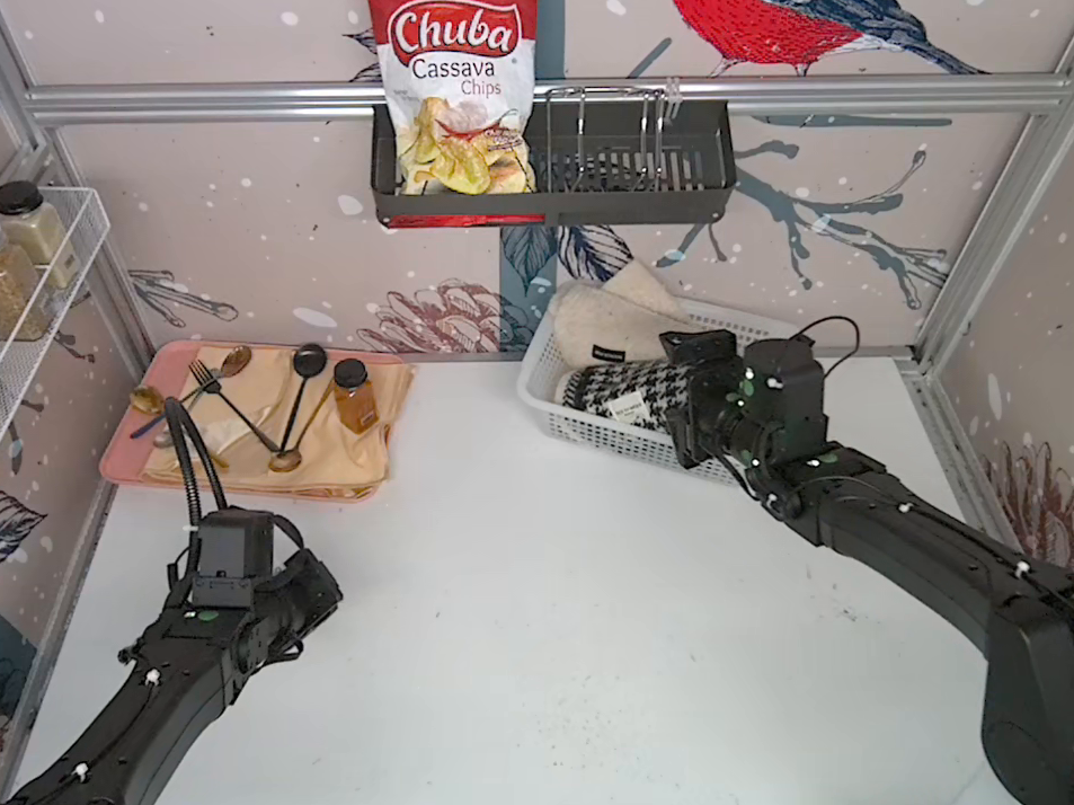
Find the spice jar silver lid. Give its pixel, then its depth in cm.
(2, 283), 76.3 cm
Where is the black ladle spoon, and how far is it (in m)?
(310, 361), 1.216 m
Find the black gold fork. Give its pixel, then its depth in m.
(202, 376), 1.203 m
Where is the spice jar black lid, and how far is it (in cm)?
(28, 224), 81.6 cm
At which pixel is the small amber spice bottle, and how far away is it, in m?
(356, 409), 1.099 m
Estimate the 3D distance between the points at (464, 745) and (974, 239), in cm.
94.0
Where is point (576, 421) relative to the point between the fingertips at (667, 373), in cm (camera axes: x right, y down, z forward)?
-8.6, 5.2, 14.9
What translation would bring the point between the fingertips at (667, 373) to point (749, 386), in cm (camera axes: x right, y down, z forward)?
3.0, 2.3, -19.6
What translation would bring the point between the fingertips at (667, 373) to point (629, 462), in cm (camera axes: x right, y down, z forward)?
-1.4, 10.6, 17.6
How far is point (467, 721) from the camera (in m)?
0.880
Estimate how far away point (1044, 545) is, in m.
1.031
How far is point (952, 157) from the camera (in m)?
1.063
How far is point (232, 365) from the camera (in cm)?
121.1
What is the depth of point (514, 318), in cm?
124.1
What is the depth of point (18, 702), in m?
0.948
